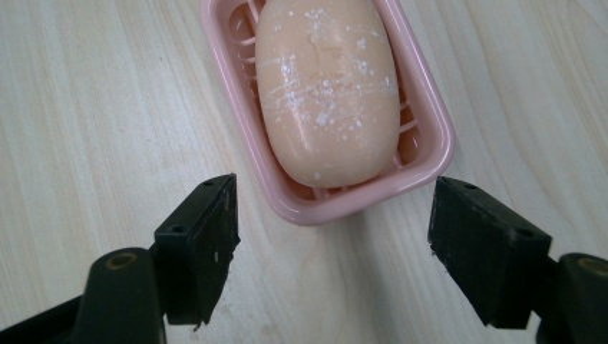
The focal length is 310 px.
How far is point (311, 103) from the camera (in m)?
0.122
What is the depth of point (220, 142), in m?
0.169
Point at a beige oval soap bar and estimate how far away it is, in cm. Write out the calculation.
Pixel: (327, 89)
Opposite edges: (260, 97), (396, 85)
Apparent size = sqrt((396 - 260)^2 + (97 - 85)^2) = 137 px
Physical size: about 5.6 cm
Distance = focal length * physical size / apparent size = 310 * 5.6 / 137 = 12.7 cm
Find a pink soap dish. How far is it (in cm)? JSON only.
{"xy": [309, 205], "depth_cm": 13.0}
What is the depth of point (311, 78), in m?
0.123
